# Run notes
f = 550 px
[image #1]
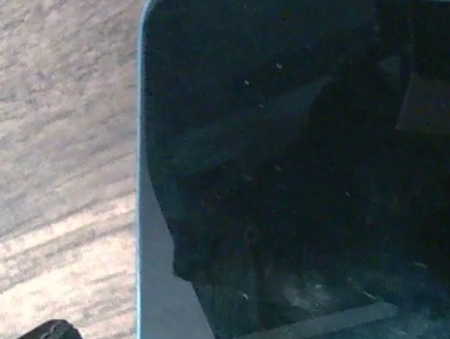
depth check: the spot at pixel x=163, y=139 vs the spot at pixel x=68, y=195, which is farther The spot at pixel x=68, y=195 is further away.
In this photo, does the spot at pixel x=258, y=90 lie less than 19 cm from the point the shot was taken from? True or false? true
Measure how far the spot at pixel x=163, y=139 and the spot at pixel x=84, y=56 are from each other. Just about 2.7 cm.
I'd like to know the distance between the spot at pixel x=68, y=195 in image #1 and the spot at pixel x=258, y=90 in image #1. Around 5.8 cm, point to point.
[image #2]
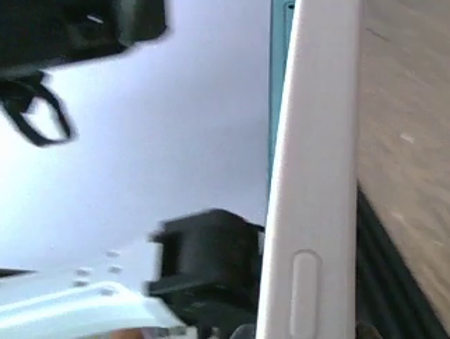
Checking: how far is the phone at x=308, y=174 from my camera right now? Approximately 7.6 cm.
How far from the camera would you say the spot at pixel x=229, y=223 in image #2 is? Estimated at 43.8 cm.
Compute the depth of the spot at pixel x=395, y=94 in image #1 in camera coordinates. Depth: 9.1 cm.
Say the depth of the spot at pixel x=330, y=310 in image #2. Roughly 6.5 cm from the viewpoint.
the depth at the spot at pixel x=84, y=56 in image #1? Maybe 12.1 cm.
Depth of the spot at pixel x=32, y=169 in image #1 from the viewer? I'd estimate 13.5 cm.
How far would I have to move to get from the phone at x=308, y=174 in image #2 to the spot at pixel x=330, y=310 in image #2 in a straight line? The distance is about 1.9 cm.
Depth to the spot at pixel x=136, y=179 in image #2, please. About 75.5 cm.
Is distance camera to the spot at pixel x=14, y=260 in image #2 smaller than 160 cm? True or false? true
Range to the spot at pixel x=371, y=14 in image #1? Its depth is about 8.9 cm.
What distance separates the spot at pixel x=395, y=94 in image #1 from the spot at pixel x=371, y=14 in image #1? Around 1.4 cm, point to point.
